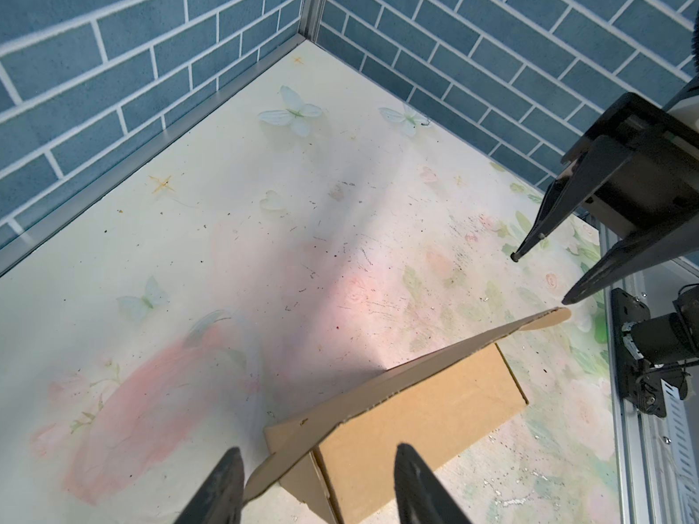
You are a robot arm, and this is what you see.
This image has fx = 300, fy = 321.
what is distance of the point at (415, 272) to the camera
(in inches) Close to 17 in.
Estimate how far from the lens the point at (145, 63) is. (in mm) About 325 mm from the camera.
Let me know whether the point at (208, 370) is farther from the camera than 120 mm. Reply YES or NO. YES
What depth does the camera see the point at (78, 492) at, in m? The point at (78, 492) sits about 0.20 m away.
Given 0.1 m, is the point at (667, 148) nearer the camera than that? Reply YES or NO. NO
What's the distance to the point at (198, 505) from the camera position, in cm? It's 6 cm away.
